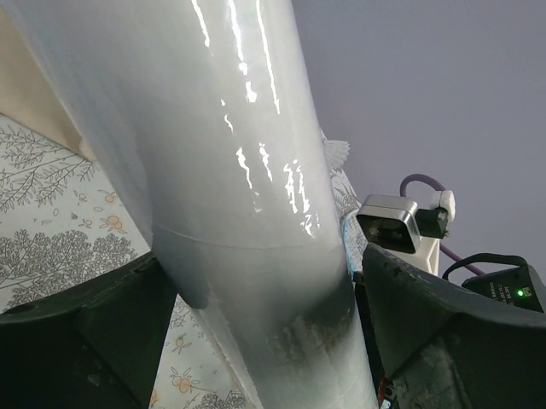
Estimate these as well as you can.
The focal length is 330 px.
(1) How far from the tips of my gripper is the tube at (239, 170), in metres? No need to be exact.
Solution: 0.07 metres
